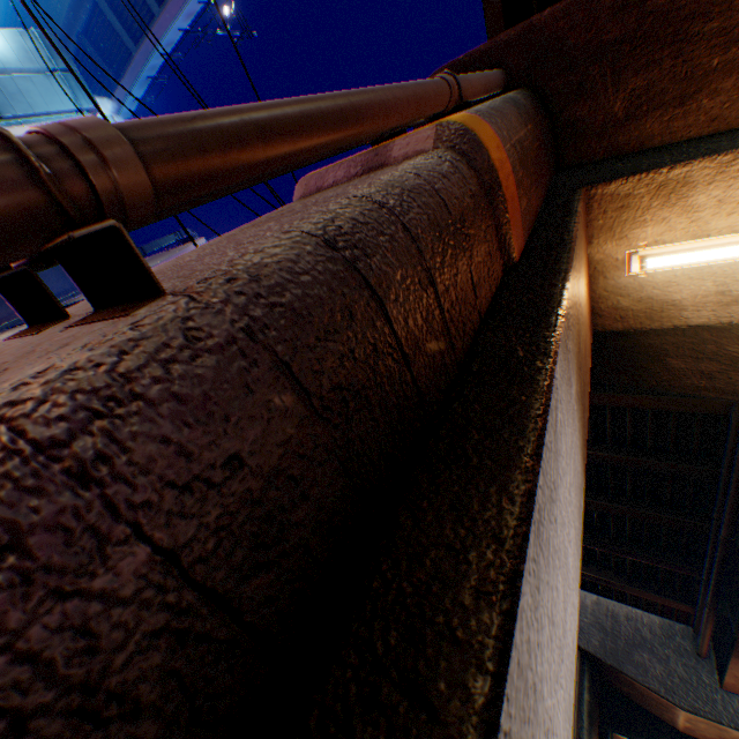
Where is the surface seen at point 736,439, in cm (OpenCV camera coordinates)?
(640, 122, 645)

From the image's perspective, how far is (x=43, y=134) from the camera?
738mm

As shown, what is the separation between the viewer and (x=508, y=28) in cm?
523

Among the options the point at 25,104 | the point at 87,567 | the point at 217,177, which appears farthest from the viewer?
the point at 25,104

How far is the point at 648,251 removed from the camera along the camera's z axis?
334cm

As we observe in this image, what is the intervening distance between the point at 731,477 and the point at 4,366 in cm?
923

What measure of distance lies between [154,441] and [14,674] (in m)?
0.30

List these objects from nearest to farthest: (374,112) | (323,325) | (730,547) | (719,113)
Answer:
(323,325) < (374,112) < (719,113) < (730,547)

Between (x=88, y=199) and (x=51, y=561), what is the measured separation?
2.27 ft

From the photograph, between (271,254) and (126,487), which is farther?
(271,254)

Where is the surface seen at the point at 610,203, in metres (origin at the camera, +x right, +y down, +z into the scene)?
(2.14, -1.47, 3.28)

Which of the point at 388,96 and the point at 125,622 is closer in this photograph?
the point at 125,622

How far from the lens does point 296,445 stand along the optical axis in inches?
31.3

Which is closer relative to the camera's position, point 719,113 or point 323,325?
point 323,325

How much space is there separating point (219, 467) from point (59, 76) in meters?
18.3

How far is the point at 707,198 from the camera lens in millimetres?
2982

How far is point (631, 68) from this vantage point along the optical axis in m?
3.38

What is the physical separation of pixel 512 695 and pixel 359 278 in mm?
1021

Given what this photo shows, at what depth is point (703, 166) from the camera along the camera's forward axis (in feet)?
9.47

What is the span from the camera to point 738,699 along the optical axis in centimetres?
878

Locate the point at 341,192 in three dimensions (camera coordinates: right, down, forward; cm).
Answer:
(-13, -83, 174)

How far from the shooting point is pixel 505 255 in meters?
2.29

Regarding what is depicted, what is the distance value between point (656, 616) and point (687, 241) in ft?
40.2
